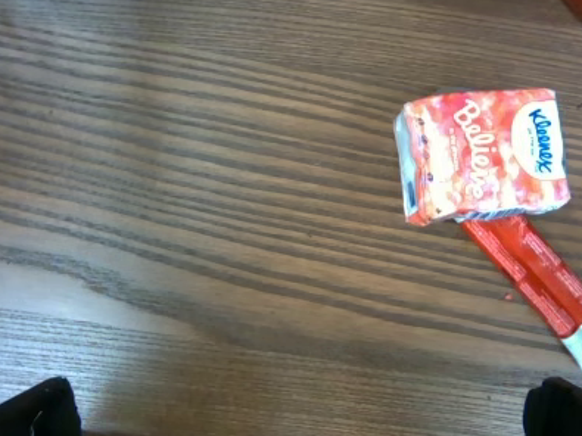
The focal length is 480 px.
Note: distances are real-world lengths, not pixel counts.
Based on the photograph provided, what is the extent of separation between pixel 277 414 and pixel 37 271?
0.152m

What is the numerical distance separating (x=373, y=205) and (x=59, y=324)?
0.182 meters

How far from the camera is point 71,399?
3.77 inches

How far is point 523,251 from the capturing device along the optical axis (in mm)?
236

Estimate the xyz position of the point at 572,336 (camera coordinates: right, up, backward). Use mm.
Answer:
(145, -61, -237)

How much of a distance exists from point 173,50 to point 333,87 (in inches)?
3.29

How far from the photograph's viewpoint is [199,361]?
26.1cm

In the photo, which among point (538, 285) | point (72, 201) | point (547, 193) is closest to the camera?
point (547, 193)

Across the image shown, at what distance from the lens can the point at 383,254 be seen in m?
0.250

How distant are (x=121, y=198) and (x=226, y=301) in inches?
3.04

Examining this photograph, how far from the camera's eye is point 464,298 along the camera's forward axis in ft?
0.818

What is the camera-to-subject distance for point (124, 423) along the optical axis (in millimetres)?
267

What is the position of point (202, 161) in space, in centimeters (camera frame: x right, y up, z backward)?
(-4.5, 2.9, -25.1)

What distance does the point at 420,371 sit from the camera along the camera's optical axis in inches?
10.01

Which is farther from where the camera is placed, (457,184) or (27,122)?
(27,122)

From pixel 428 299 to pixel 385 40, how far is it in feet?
0.444

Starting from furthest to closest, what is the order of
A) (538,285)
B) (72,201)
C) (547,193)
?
1. (72,201)
2. (538,285)
3. (547,193)

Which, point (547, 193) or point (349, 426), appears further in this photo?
point (349, 426)

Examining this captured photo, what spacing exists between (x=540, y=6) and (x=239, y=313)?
0.718 feet

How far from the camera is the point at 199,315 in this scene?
259 millimetres

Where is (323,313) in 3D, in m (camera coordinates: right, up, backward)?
(0.018, -0.051, -0.254)

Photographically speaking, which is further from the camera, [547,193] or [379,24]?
[379,24]

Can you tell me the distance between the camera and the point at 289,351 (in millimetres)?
257
